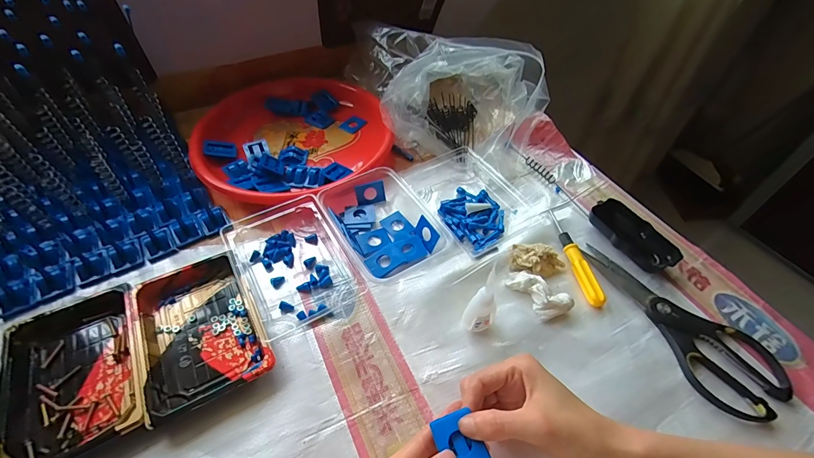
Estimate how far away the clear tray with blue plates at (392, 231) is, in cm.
47.1
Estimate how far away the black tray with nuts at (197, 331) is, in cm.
37.9
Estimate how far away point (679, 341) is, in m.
0.398
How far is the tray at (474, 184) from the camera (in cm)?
50.9
